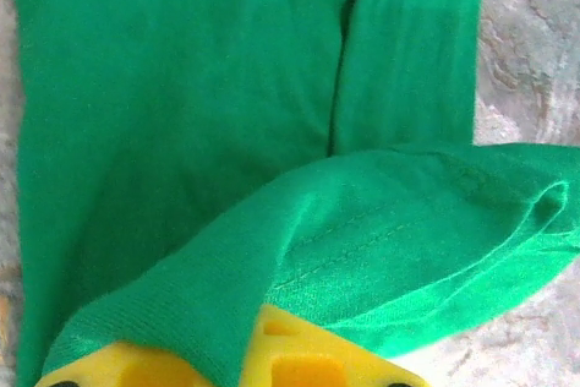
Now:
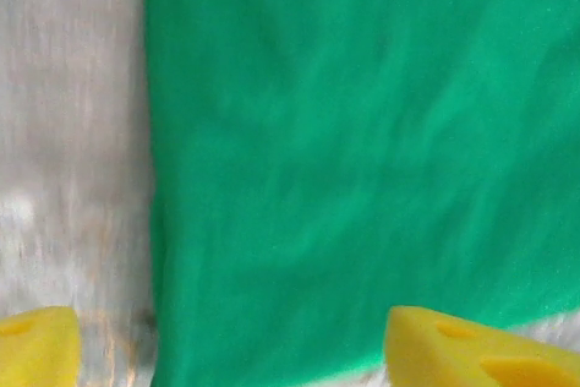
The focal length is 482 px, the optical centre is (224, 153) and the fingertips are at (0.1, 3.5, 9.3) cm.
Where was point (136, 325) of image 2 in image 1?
[6, 281]
